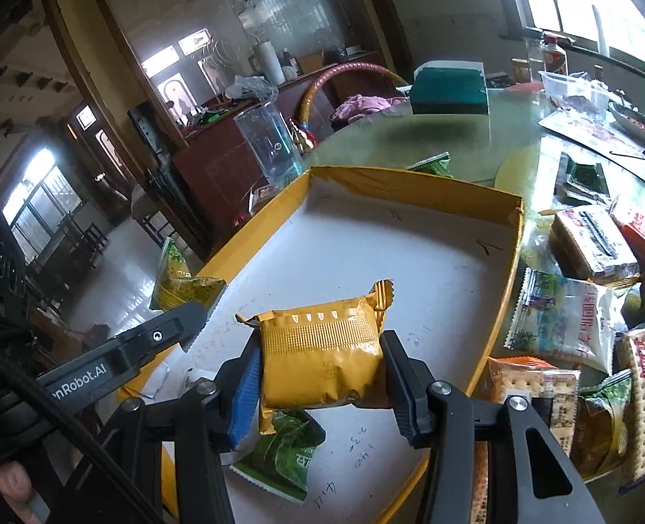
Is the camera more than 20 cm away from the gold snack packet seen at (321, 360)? No
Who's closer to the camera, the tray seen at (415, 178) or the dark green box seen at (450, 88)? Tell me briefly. The tray is closer to the camera.
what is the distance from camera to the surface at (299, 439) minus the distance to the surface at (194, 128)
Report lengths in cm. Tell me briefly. About -90.2 cm.
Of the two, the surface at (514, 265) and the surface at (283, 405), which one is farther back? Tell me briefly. It's the surface at (514, 265).
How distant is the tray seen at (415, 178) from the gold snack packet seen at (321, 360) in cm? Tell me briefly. ~18.9 cm
